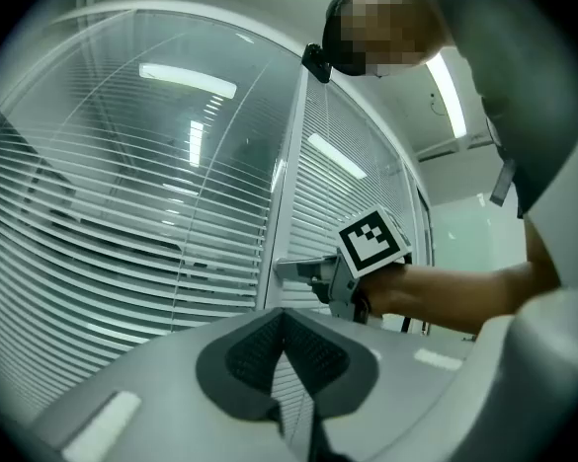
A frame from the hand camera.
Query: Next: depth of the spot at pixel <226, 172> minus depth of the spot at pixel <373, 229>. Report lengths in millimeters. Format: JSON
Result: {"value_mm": 141}
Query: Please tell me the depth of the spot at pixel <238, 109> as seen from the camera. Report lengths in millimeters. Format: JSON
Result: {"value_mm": 335}
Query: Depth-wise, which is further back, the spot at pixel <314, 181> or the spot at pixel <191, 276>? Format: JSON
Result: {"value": "spot at pixel <314, 181>"}
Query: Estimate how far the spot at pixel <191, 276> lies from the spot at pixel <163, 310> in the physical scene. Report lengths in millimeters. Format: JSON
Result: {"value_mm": 75}
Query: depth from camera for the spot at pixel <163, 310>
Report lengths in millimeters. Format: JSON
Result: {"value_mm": 182}
